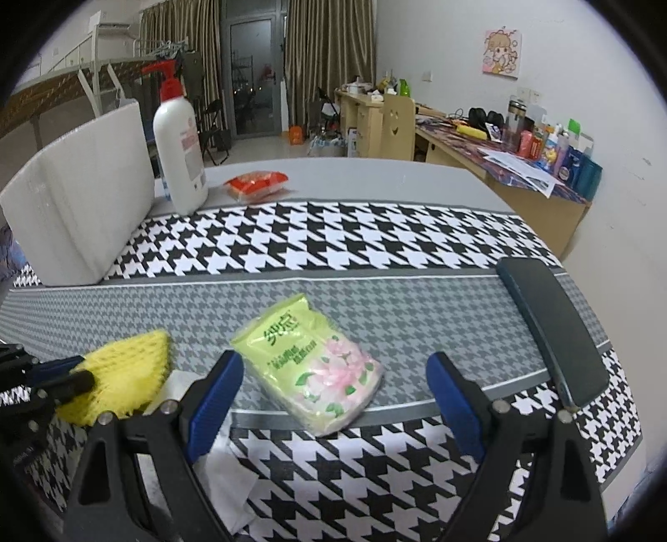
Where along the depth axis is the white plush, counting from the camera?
No white plush in view, so I can't say.
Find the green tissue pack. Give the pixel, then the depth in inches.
(317,367), 5.0 inches
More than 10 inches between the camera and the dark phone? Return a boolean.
false
